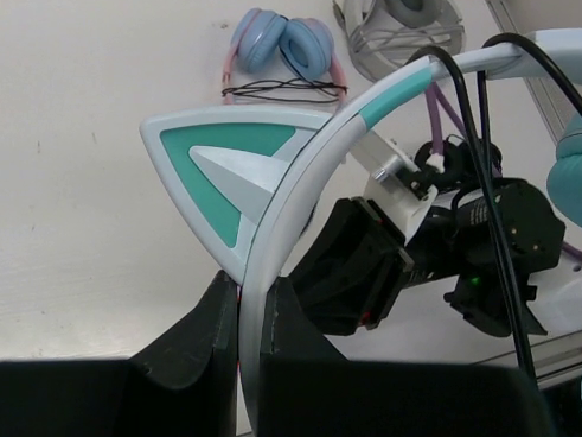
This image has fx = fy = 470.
| nearest pick (the spot at [64, 43], the cat ear at pixel [215, 168]) | The cat ear at pixel [215, 168] |
| range delta the spot at [112, 219] minus the spot at [371, 112] | 41.6 cm |
| camera-nearest of the spot at [332, 330] and the spot at [30, 344] | The spot at [332, 330] |
